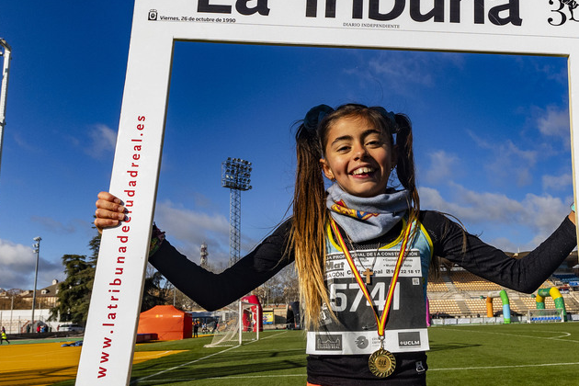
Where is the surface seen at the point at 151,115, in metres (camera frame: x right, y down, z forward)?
(-0.44, -0.25, 1.72)

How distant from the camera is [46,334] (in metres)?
36.7

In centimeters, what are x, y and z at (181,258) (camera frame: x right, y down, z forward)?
(-35, 23, 173)

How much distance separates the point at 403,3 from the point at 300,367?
35.2ft

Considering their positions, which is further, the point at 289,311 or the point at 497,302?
the point at 497,302

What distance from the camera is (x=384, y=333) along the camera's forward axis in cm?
157

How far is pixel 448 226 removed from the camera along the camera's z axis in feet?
5.88

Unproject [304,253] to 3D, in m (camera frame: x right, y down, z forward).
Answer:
(0.07, 0.22, 1.75)

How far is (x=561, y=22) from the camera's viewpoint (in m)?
1.59

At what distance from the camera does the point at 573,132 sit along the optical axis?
1.50 m

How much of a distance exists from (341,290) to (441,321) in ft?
117

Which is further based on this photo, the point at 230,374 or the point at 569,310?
the point at 569,310

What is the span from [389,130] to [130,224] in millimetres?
966

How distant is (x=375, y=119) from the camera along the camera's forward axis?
1811mm

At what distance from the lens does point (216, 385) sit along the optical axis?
30.2 ft

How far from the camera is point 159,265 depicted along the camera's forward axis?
1.67m

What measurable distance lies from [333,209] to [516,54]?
2.72 ft

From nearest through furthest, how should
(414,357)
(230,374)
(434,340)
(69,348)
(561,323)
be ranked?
(414,357)
(230,374)
(434,340)
(69,348)
(561,323)

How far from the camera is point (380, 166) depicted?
176cm

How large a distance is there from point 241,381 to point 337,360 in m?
8.61

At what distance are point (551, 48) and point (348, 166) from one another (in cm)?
81

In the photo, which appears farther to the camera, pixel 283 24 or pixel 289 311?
pixel 289 311

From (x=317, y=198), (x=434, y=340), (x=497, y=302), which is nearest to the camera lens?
(x=317, y=198)
